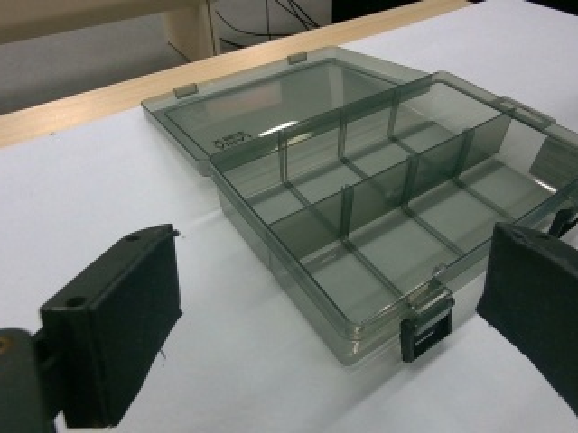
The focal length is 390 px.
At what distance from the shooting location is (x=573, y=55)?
0.413m

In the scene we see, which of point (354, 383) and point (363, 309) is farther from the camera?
point (363, 309)

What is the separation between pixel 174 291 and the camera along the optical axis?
9.7cm

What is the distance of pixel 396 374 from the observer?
0.175 meters

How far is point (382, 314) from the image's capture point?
0.153m

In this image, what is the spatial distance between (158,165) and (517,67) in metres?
0.364

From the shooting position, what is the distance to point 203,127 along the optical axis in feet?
1.007

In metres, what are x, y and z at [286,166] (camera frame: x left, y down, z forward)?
(0.002, -0.033, 0.261)

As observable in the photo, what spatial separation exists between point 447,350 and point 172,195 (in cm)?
18.8

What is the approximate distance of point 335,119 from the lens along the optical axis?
0.866 feet

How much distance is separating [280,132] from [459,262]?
13.2 cm

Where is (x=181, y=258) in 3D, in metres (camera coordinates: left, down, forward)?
(0.061, 0.024, 0.225)

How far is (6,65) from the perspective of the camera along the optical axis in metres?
1.916

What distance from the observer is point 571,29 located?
0.460 m

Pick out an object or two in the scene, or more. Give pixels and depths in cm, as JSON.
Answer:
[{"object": "latch", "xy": [425, 325], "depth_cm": 16.4}]

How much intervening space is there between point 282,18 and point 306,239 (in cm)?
230.6

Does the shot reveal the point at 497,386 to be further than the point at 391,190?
No

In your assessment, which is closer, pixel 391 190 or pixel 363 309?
pixel 363 309
